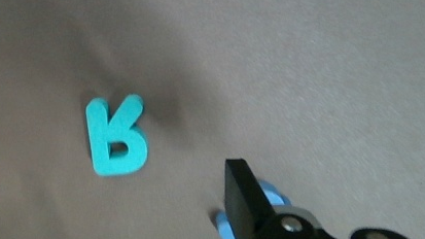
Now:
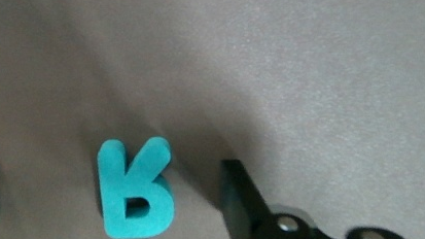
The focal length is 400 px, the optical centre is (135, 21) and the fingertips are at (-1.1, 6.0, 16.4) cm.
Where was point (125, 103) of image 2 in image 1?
[104, 65]
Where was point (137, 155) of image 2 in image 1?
[117, 109]
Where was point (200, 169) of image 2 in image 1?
[168, 117]
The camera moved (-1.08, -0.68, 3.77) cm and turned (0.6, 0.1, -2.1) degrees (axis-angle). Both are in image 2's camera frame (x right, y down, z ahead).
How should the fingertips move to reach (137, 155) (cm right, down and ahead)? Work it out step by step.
In image 1: (117, 109)
Lens distortion: small
Corrected for the turn = (117, 109) rotated by (-0.6, -0.1, 2.1) degrees = (113, 113)
Disparity in y = 113 - 155 = -42 px
Pixels from centre = 113 - 21 = 92 px
Depth = (focal length · move down - pixels from centre · move ahead) / disparity = (400 · (-0.68) - 92 · 3.77) / (-42) = (-272 - 346.84) / (-42) = -618.84 / (-42) = 14.7 cm
Right of the camera = (x - centre x) · depth / focal length = (137 - 135) · 14.7 / 400 = 0.1 cm
Down from the camera = (y - centre y) · depth / focal length = (155 - 21) · 14.7 / 400 = 4.9 cm
From the fingertips = (right, down, depth) - fingertips = (0.1, 4.9, 14.7) - (-1.1, 6.0, 16.4) = (1.2, -1.1, -1.7) cm
Would the fingertips close on that exact spot? maybe
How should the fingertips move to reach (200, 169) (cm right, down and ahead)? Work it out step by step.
In image 1: (168, 117)
Lens distortion: small
Corrected for the turn = (168, 117) rotated by (-0.6, -0.1, 2.1) degrees = (164, 123)
Disparity in y = 123 - 169 = -46 px
Pixels from centre = 123 - 21 = 102 px
Depth = (focal length · move down - pixels from centre · move ahead) / disparity = (400 · (-0.68) - 102 · 3.77) / (-46) = (-272 - 384.54) / (-46) = -656.54 / (-46) = 14.3 cm
Right of the camera = (x - centre x) · depth / focal length = (200 - 135) · 14.3 / 400 = 2.3 cm
Down from the camera = (y - centre y) · depth / focal length = (169 - 21) · 14.3 / 400 = 5.3 cm
From the fingertips = (right, down, depth) - fingertips = (2.3, 5.3, 14.3) - (-1.1, 6.0, 16.4) = (3.4, -0.7, -2.1) cm
Would the fingertips close on that exact spot? maybe
